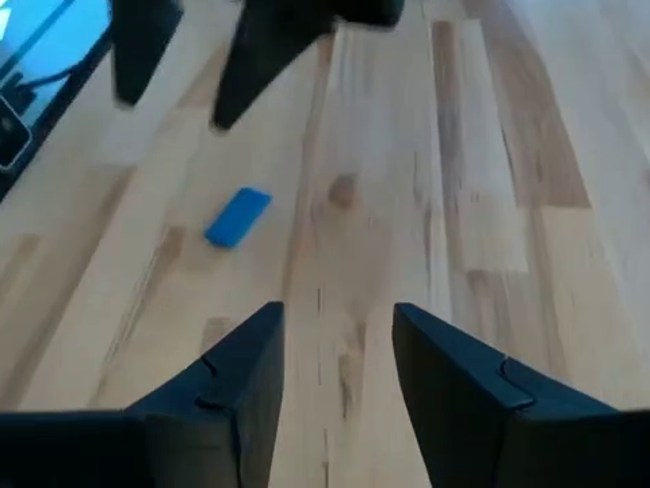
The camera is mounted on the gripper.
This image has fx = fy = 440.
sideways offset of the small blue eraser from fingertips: 5.8 centimetres left.
